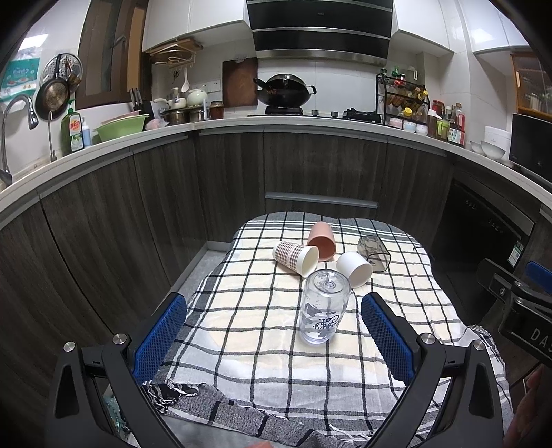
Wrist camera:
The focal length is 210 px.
Prompt: Tell me: the checked cloth at (x=242, y=310) or the checked paper cup at (x=296, y=258), which is nearer the camera?
Response: the checked cloth

Prompt: Given 16 centimetres, is the white cup at (x=355, y=269) nearer the camera than that? Yes or no?
Response: no

Prompt: What is the direct line distance between point (x=384, y=77) and the white cup at (x=355, y=269) in centimetres?
Response: 131.8 centimetres

Prompt: depth of the pink cup at (x=322, y=240)
Measure in centimetres.
Response: 50.4 centimetres

